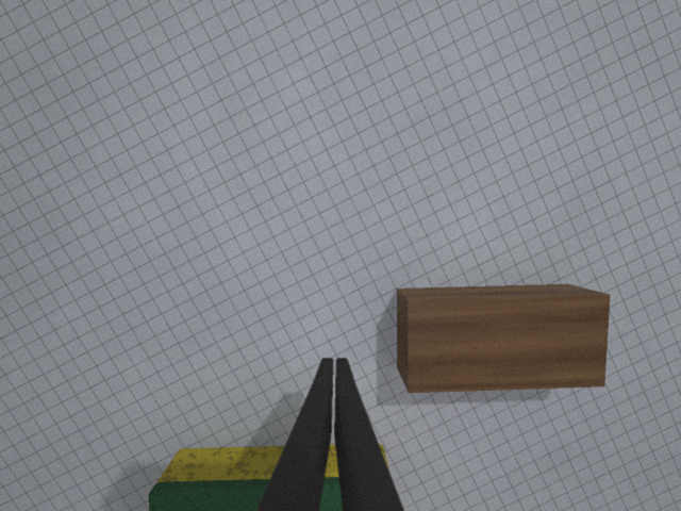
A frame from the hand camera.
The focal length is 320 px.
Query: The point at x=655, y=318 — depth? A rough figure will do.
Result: 7 inches.
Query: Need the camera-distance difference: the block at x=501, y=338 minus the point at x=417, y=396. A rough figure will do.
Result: -1 inch.
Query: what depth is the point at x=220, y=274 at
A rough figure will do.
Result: 6 inches.
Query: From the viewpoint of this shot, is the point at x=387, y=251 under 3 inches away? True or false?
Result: False.
